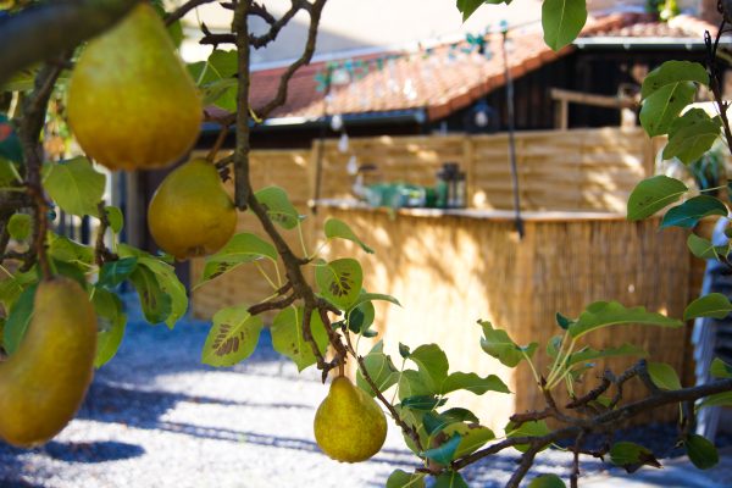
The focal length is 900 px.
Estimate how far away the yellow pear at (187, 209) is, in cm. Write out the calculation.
Edges: (174, 169), (215, 252)
True span ≈ 7.1 cm
Span in pixels = √((215 − 174)² + (252 − 169)²) = 93 px
Depth = focal length × true span / span in pixels = 900 × 7.1 / 93 = 68.7 cm
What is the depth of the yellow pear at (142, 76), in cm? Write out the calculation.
Edges: (99, 35), (165, 167)
True span ≈ 8.3 cm
Span in pixels = √((165 − 99)² + (167 − 35)²) = 148 px
Depth = focal length × true span / span in pixels = 900 × 8.3 / 148 = 50.5 cm
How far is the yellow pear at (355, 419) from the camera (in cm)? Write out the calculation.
Edges: (344, 375), (344, 462)
True span ≈ 9.0 cm
Span in pixels = 462 − 375 = 87 px
Depth = focal length × true span / span in pixels = 900 × 9.0 / 87 = 93.1 cm
